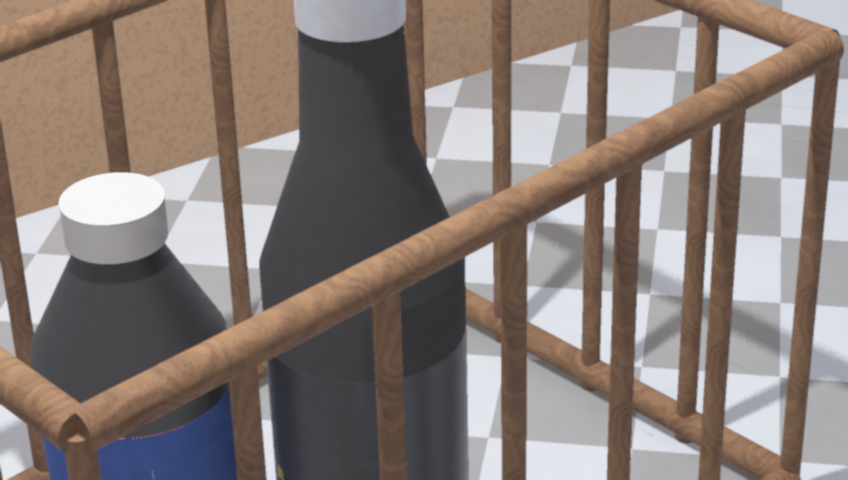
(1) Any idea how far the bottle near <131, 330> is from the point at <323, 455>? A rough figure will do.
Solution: around 7 centimeters
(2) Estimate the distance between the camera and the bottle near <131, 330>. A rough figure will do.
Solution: around 55 centimeters
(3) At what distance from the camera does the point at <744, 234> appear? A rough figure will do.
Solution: around 83 centimeters
